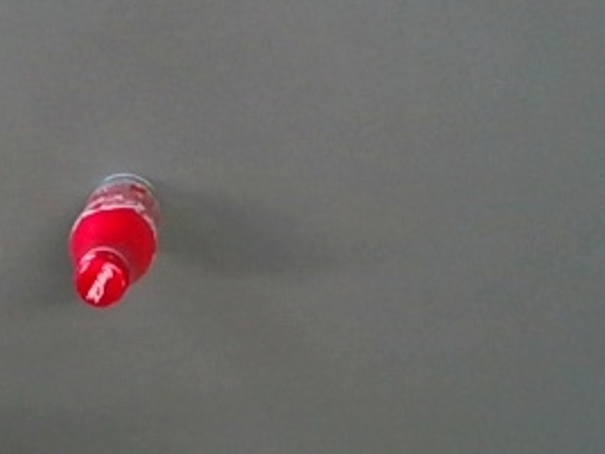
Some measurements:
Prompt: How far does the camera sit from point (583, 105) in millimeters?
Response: The depth is 656 millimeters.

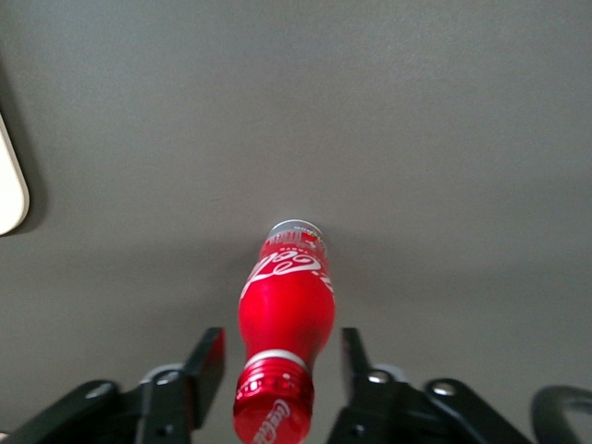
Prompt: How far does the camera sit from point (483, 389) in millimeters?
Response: The depth is 323 millimeters.

